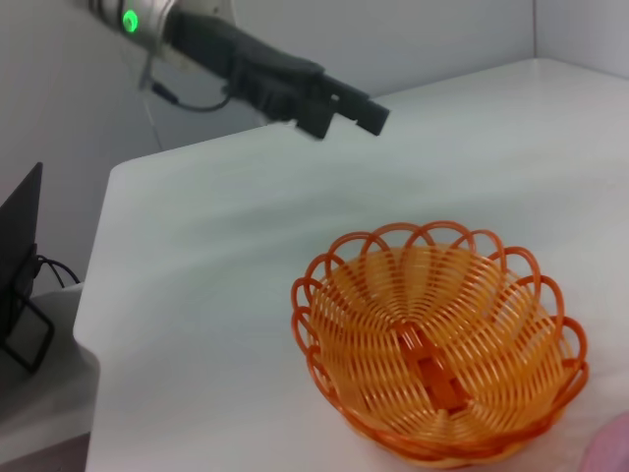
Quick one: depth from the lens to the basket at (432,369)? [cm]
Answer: 30.2 centimetres
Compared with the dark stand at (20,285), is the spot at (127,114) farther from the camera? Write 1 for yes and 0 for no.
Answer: 1
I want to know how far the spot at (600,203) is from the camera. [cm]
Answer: 43.7 centimetres
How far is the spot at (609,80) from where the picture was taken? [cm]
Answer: 68.3 centimetres
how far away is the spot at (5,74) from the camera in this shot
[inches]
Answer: 42.6 inches
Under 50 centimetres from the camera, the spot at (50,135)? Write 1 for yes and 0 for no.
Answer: 0
